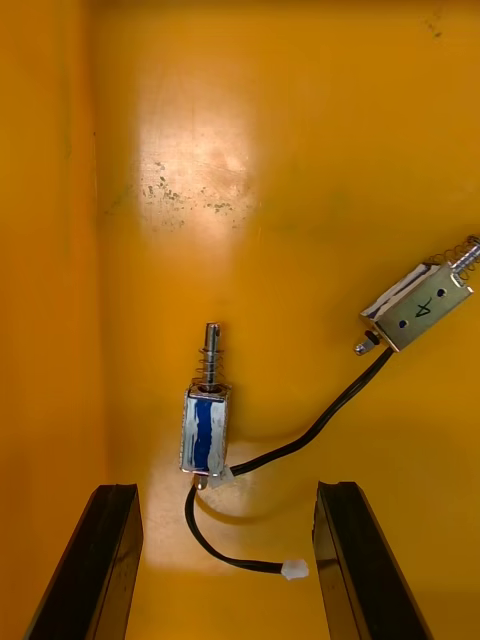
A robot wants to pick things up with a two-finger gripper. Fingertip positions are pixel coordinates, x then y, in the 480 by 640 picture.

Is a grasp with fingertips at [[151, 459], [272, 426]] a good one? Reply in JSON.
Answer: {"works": true}

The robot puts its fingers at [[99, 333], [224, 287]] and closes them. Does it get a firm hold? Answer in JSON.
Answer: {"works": false, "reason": "misses"}

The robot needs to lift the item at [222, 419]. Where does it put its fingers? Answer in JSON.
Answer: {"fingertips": [[148, 421], [261, 389]]}

